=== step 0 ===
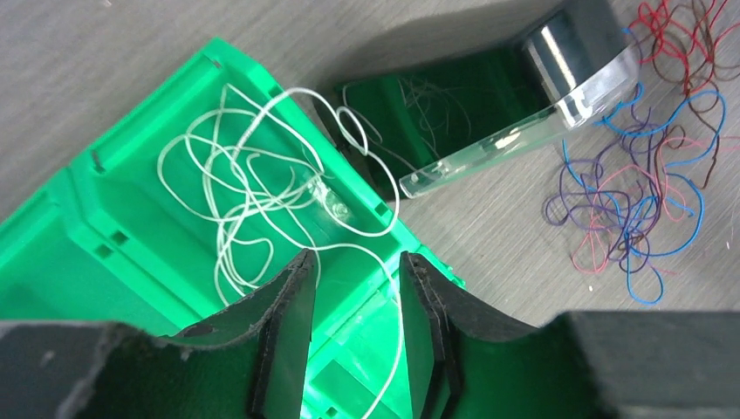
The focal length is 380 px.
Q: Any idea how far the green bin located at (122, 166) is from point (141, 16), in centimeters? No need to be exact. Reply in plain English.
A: The Euclidean distance from the green bin located at (122, 166) to point (141, 16) measures 11 centimeters.
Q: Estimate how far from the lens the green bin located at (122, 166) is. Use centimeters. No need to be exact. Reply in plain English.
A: In camera coordinates, the green bin located at (122, 166) has a depth of 23 centimeters.
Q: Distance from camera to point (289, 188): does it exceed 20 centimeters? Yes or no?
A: Yes.
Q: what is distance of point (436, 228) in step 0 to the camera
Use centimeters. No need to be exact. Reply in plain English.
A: The camera sees point (436, 228) in step 0 at a depth of 32 centimeters.
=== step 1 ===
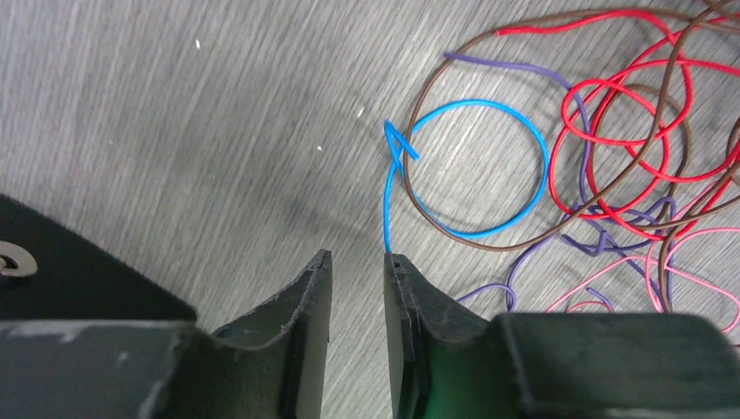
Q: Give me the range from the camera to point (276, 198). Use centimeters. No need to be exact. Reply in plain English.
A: Measured from the camera, point (276, 198) is 16 centimeters away.
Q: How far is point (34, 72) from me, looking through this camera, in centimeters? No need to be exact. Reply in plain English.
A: From the look of it, point (34, 72) is 14 centimeters from the camera.
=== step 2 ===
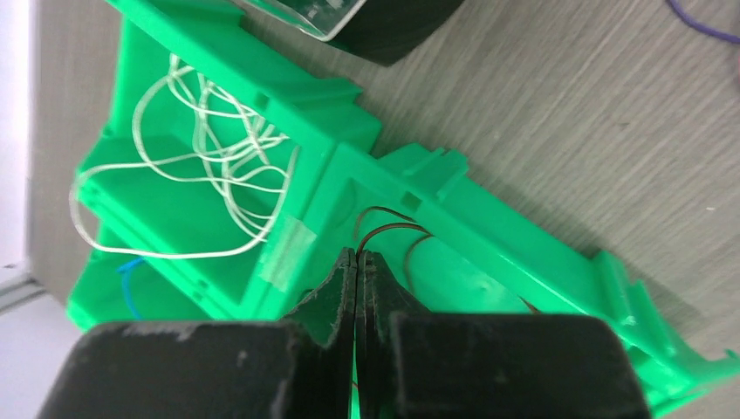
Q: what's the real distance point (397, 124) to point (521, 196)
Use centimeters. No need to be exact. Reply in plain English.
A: Between point (397, 124) and point (521, 196), the distance is 8 centimeters.
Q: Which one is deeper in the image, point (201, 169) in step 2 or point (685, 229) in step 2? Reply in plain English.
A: Between point (685, 229) in step 2 and point (201, 169) in step 2, the greater distance from the camera belongs to point (201, 169) in step 2.
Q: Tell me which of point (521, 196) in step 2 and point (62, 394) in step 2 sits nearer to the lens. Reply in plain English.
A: Comparing how far point (521, 196) in step 2 and point (62, 394) in step 2 are from the camera, the nearer is point (62, 394) in step 2.
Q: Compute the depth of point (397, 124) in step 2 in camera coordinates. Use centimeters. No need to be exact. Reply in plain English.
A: The z-distance from the camera to point (397, 124) in step 2 is 21 centimeters.
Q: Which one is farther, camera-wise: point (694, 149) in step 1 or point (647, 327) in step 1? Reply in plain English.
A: Comparing point (694, 149) in step 1 with point (647, 327) in step 1, the object at greater depth is point (694, 149) in step 1.
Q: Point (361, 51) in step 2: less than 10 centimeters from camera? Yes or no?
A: No.
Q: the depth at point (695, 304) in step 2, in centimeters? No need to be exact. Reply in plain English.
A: The z-distance from the camera to point (695, 304) in step 2 is 18 centimeters.
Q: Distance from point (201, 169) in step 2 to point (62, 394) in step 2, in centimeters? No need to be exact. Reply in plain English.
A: A string stretched from point (62, 394) in step 2 to point (201, 169) in step 2 would measure 25 centimeters.
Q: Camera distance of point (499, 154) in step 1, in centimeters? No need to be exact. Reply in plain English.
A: Point (499, 154) in step 1 sits 15 centimeters from the camera.
